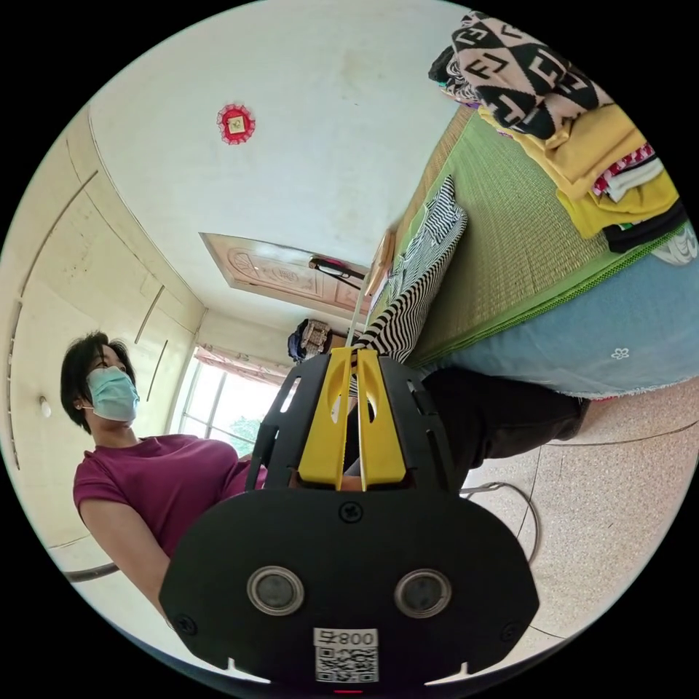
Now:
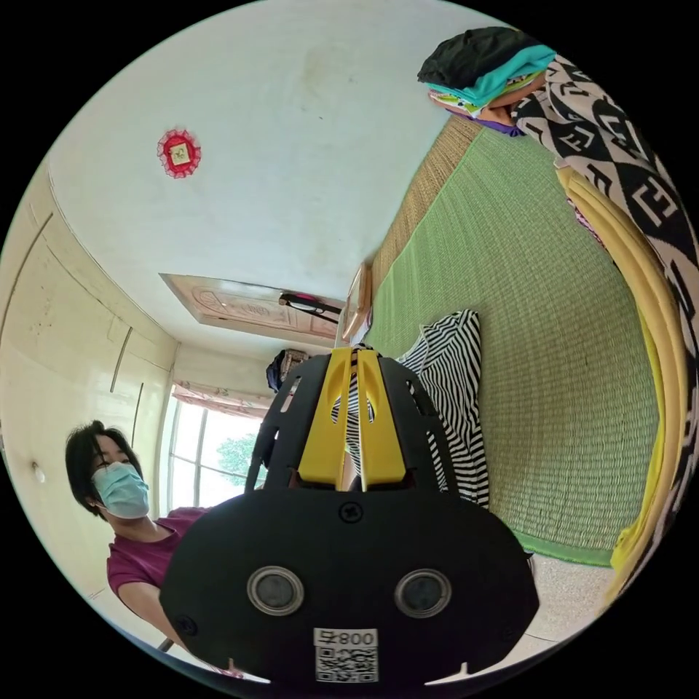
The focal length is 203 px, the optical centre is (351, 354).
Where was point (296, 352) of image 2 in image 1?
[319, 322]
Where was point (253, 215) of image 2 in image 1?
[295, 180]
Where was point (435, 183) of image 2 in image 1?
[445, 154]
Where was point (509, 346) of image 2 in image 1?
[478, 221]
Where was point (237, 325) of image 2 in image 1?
[266, 291]
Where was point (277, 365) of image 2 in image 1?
[300, 332]
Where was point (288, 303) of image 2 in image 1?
[317, 267]
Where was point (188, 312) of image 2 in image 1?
[221, 274]
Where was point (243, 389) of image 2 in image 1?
[263, 356]
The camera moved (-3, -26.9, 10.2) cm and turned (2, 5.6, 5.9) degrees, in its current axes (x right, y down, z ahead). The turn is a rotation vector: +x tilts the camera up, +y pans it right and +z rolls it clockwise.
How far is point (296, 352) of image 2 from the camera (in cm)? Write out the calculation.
Same point in image 1: (319, 322)
Lens distortion: small
Without the rotation = (319, 322) rotated by (-2, -5.6, -5.9) degrees = (296, 333)
Parallax in y = 333 - 352 = -19 px
Pixels from centre = 333 - 354 = -21 px
Depth = (focal length * move down - pixels from centre * move ahead) / parallax = (203 * (-26.9) - (-21) * 10.2) / (-19) = (-5460.7 - (-214.2)) / (-19) = -5246.5 / (-19) = 276.1 cm
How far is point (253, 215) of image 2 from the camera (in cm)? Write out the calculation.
Same point in image 1: (295, 180)
Lens distortion: too large to triangulate
Depth ~ 89.2 cm
